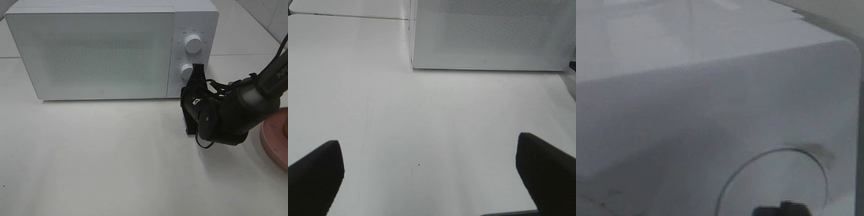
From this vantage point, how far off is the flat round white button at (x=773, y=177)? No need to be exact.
127 millimeters

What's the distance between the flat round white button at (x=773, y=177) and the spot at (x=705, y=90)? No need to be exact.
32 millimeters

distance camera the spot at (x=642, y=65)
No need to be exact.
114 millimeters

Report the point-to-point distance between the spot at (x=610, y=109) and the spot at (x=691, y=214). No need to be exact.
35 millimeters

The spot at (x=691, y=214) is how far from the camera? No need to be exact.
122 millimeters

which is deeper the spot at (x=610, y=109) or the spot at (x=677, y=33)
the spot at (x=677, y=33)

